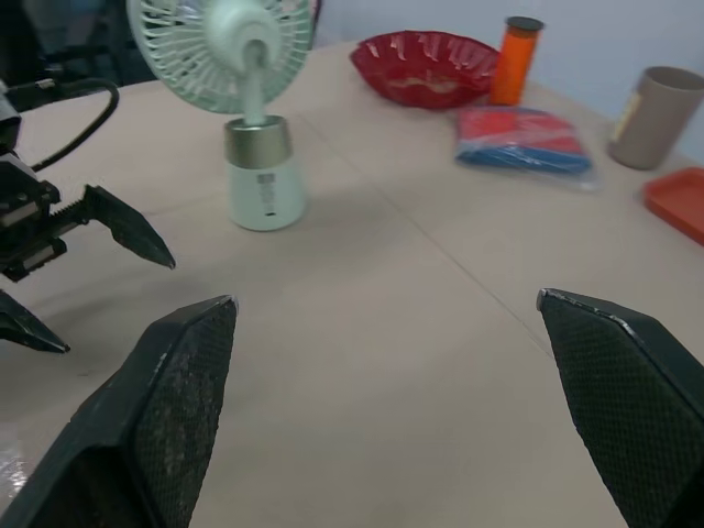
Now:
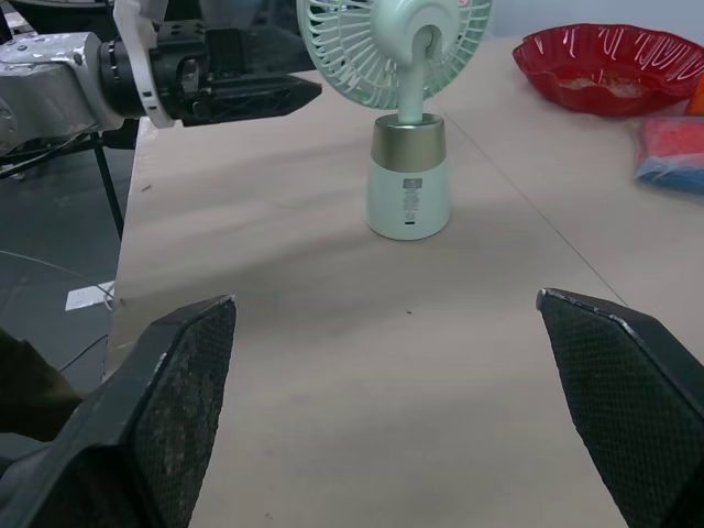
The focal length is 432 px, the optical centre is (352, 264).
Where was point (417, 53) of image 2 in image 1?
[250, 63]
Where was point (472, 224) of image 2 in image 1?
[326, 210]
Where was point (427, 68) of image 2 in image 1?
[262, 76]
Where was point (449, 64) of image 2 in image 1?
[282, 72]
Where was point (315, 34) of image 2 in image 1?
[152, 48]
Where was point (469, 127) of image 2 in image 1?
[318, 125]
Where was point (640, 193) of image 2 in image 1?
[459, 169]
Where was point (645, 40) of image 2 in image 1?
[455, 44]
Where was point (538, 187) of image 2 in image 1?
[380, 173]
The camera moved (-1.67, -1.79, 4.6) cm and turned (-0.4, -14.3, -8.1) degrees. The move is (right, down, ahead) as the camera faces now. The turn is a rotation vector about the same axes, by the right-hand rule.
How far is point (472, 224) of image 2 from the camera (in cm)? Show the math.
In image 1: (326, 210)
Lens distortion: small
Corrected for the turn = (326, 210) rotated by (0.4, 14.3, 8.1) degrees = (443, 210)
Disparity in x = 443 - 472 = -29 px
Pixels from centre = 443 - 352 = 91 px
Depth = (focal length × move right - pixels from centre × move ahead) / disparity = (432 × (-1.67) - 91 × 4.6) / (-29) = (-721.44 - 418.6) / (-29) = -1140.04 / (-29) = 39.3 cm
